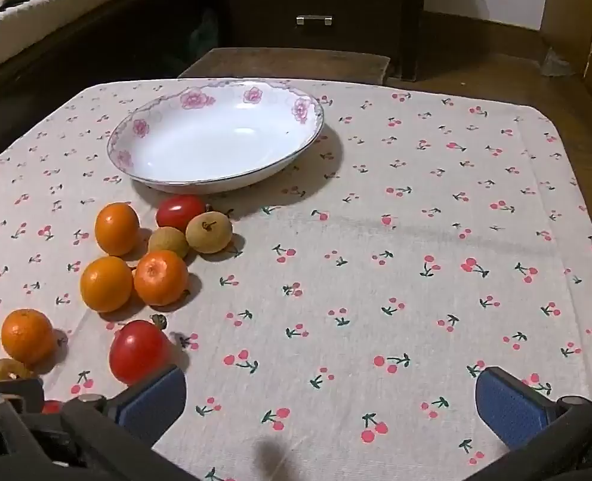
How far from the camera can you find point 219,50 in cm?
64.8

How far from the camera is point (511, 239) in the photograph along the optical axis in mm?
289

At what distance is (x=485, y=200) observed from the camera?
322mm

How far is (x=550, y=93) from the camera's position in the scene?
1.13m

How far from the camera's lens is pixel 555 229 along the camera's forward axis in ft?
0.96

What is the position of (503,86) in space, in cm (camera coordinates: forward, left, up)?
(115.2, -59.8, 46.3)

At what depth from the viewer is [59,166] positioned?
393 millimetres

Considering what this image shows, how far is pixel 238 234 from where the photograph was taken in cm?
30.9

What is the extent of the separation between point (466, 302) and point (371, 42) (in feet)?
3.33

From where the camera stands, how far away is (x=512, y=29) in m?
1.29

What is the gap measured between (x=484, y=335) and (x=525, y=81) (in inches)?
49.41

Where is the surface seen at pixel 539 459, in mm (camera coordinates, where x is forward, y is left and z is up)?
(59, -40, -36)

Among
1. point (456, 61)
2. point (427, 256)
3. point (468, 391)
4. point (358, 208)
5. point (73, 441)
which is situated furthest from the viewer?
point (456, 61)

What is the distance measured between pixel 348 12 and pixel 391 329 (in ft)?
3.37

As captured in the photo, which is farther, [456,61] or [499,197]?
[456,61]

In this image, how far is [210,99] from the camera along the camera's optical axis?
43.1 centimetres

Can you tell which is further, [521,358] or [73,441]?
[521,358]

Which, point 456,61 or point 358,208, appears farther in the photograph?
point 456,61

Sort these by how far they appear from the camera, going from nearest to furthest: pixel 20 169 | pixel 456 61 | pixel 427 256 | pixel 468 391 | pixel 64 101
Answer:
pixel 468 391
pixel 427 256
pixel 20 169
pixel 64 101
pixel 456 61

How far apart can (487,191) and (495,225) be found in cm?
4.2

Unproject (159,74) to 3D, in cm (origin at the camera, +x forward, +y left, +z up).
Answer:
(88.1, 29.8, 35.8)

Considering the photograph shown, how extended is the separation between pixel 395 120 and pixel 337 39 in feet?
2.62

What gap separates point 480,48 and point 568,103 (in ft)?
1.39
